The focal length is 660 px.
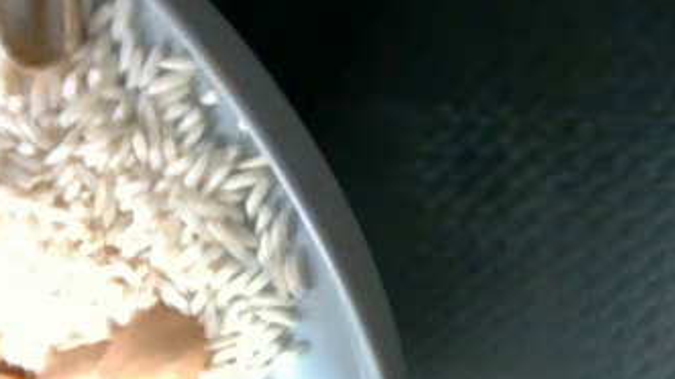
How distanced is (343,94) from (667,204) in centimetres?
7.1

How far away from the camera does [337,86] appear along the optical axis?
147 mm

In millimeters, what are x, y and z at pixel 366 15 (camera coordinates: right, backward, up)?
(6, -138, 36)

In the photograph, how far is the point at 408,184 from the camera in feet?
0.483

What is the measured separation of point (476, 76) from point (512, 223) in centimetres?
3.2

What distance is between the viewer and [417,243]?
15.2 cm

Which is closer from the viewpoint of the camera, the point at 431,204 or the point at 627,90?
the point at 627,90

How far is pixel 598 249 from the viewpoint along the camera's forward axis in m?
0.132

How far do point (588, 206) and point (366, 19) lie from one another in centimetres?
6.0

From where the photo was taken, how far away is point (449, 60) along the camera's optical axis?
0.133 metres

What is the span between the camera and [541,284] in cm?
14.1

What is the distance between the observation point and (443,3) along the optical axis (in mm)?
129

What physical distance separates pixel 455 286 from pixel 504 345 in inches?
0.72

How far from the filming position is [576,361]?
0.471 ft

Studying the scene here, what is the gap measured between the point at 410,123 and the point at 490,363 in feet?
0.199

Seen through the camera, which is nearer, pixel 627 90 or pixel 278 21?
pixel 627 90

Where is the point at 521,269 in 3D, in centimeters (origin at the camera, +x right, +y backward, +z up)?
(4.0, -14.2, -1.8)

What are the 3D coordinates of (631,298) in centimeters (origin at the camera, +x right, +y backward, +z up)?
(6.2, -13.2, -2.3)

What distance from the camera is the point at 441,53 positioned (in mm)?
133
